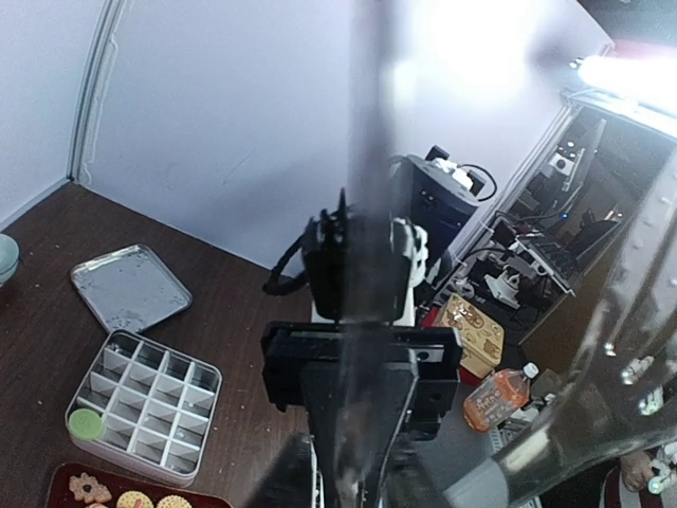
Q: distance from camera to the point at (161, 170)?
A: 76.1cm.
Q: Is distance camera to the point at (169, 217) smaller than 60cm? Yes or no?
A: No.
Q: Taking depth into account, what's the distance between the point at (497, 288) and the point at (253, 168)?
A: 112.2cm.
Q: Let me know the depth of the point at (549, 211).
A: 77.7cm.
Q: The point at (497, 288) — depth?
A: 142.6cm.
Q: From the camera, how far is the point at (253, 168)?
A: 76.8cm.
